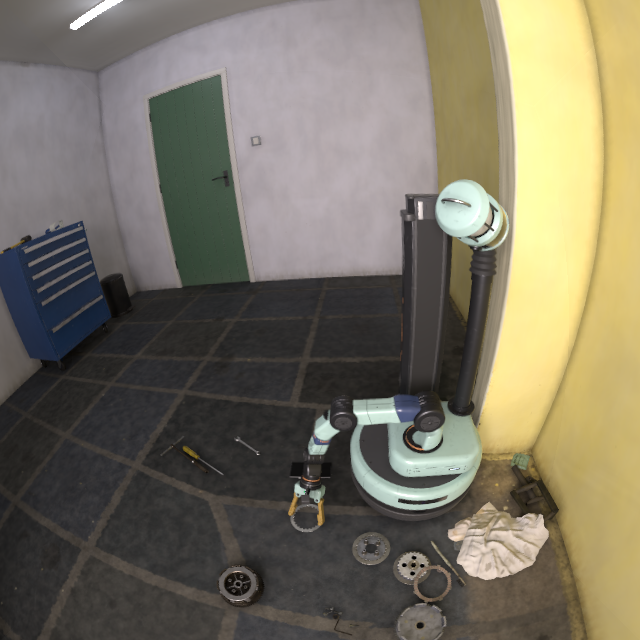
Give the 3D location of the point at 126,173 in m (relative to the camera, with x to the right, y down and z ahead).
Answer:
(-1.970, -1.492, 2.571)

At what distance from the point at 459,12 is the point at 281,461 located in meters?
2.401

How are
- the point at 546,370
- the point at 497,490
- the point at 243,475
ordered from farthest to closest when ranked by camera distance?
the point at 243,475 > the point at 497,490 > the point at 546,370

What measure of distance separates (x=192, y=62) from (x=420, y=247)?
113.10 inches

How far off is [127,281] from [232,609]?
3316 millimetres

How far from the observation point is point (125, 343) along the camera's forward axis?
2099 mm

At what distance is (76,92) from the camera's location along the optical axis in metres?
1.847

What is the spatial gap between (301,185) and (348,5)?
5.638ft

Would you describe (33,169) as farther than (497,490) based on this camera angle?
Yes

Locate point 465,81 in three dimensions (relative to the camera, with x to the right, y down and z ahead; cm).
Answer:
(81.4, -133.4, 128.9)

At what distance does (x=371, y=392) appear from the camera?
143.1 cm

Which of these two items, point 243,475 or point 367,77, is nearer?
point 243,475

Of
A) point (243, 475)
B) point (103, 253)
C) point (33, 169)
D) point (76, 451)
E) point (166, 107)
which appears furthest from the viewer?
point (103, 253)

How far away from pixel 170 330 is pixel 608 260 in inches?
98.73

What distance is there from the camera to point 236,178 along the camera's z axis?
251.9cm

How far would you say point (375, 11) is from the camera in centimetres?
168.9

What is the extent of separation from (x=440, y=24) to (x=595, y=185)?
182.1 cm

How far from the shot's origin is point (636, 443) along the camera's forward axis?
1.401 ft

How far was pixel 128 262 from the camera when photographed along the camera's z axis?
9.990ft

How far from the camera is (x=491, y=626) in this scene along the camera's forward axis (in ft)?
1.522

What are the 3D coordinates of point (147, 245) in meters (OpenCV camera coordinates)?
(-1.809, -0.781, 2.926)

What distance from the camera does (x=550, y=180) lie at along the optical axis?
1.895 ft
